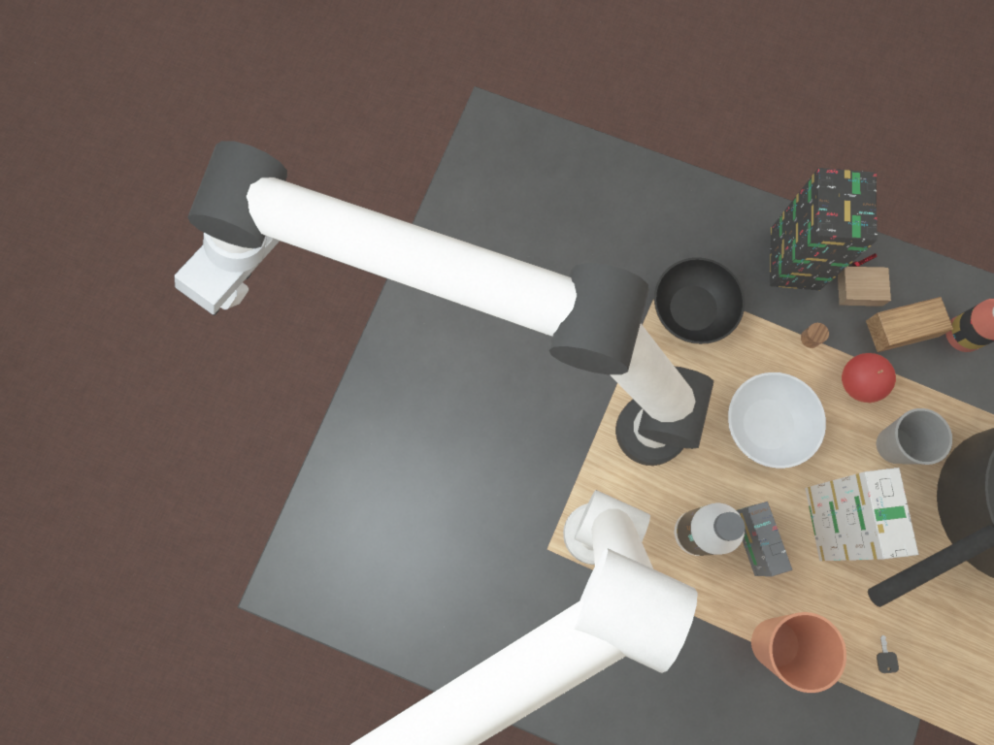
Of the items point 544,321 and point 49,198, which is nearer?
point 544,321

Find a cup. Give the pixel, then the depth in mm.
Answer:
(915,438), 1068 mm

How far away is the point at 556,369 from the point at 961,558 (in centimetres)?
50.6

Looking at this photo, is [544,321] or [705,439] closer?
[544,321]

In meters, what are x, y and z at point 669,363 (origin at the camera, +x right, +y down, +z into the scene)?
(0.164, -0.009, 0.811)

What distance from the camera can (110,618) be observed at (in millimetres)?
1783

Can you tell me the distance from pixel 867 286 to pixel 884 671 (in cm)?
47.6

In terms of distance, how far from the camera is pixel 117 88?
2061mm

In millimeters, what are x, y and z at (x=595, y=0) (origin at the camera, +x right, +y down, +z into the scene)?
(244, -920, 2112)

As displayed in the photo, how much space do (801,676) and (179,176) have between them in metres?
1.713

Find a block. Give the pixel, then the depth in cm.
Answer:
(909, 324), 107.8 cm

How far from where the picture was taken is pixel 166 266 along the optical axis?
195.9 cm

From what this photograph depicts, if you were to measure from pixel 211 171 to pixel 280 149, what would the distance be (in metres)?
1.347

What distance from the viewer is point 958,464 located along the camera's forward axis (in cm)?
103.2

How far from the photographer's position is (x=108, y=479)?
184.8cm

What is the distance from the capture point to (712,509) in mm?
940

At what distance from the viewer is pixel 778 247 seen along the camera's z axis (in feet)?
3.632

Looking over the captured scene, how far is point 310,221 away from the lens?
28.85 inches

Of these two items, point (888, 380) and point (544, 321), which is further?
point (888, 380)
